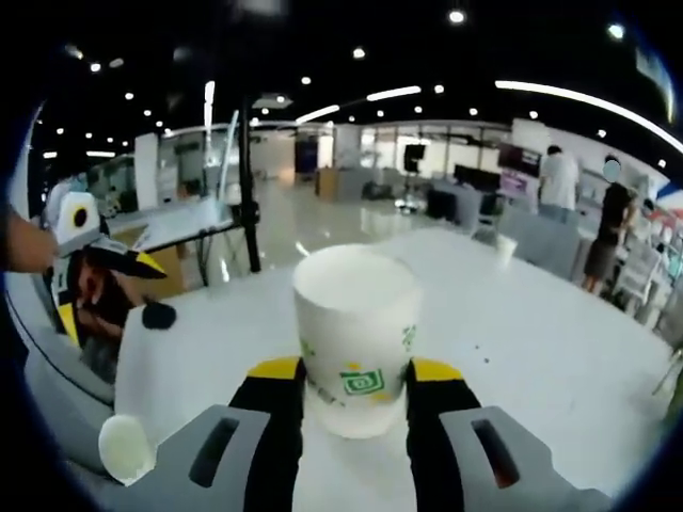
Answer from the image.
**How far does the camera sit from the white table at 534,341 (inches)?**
13.0 inches or so.

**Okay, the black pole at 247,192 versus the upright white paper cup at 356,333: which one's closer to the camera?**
The upright white paper cup is in front.

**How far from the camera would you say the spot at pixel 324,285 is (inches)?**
Roughly 3.3 inches from the viewpoint.

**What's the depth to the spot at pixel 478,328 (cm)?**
Approximately 38.6 centimetres.

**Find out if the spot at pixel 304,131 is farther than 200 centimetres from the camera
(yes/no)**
yes

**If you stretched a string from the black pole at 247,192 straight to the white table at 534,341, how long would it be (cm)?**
Approximately 81.3 centimetres.

